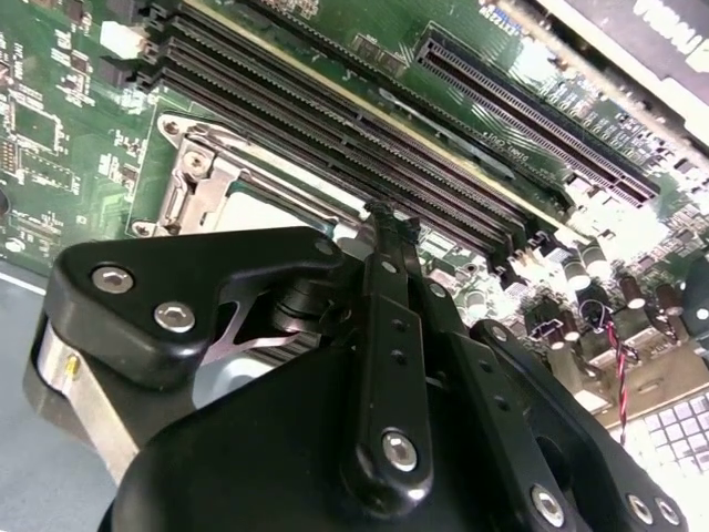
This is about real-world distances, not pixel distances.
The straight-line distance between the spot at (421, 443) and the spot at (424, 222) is 10.8cm.
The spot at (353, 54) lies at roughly 12.9cm from the camera.
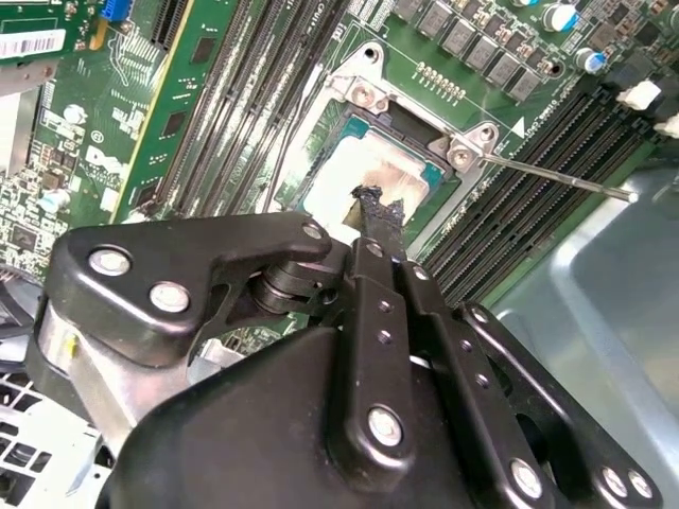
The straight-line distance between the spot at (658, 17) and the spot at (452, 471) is 16.7cm.
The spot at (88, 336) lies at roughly 6.8cm from the camera.
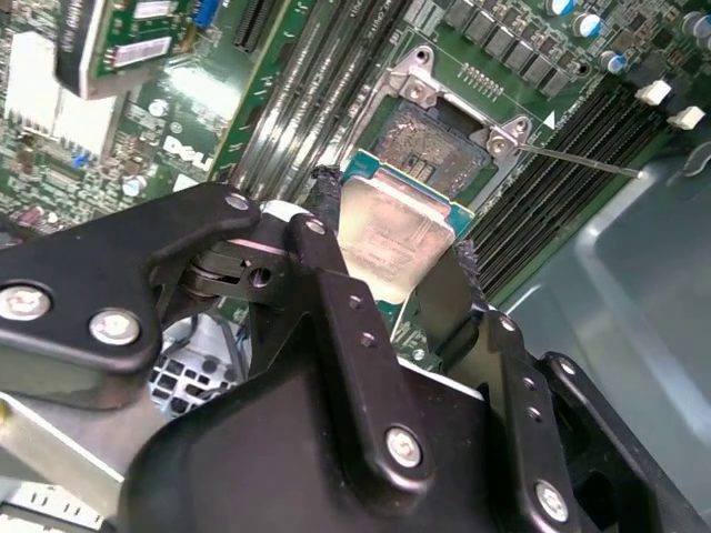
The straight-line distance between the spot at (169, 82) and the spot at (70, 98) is 4.5cm.
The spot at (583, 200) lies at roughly 21.6cm from the camera.
